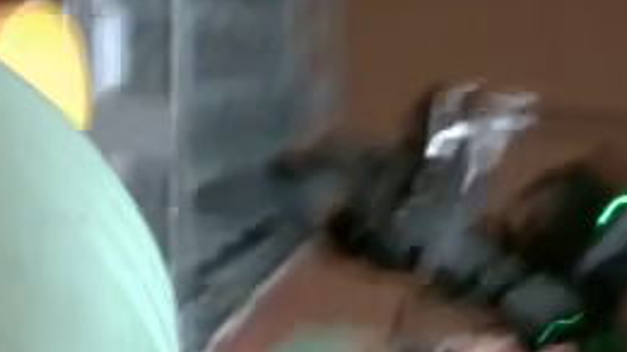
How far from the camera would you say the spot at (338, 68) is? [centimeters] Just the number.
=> 96.8
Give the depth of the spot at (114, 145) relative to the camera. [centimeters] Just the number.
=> 43.4
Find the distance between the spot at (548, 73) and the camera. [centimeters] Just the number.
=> 99.9
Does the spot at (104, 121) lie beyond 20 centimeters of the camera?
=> yes
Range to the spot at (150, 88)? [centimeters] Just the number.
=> 43.6
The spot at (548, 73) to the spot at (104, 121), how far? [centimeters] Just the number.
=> 69.6
